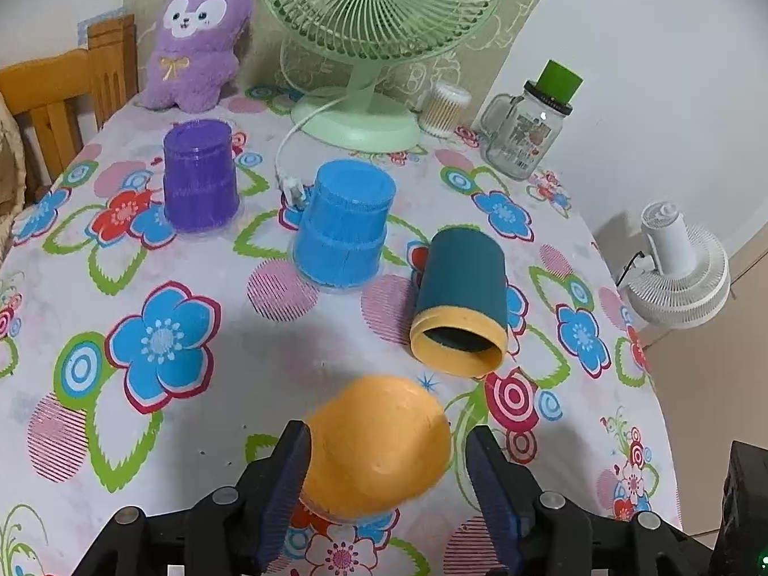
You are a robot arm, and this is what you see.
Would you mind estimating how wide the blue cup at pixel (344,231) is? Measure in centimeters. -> 6.0 cm.
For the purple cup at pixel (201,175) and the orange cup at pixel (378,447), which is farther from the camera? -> The purple cup.
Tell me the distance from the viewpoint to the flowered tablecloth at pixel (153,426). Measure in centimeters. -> 17.4 cm.
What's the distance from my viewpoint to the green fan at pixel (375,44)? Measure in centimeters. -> 23.7 cm.
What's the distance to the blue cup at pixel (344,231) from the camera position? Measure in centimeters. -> 21.5 cm.
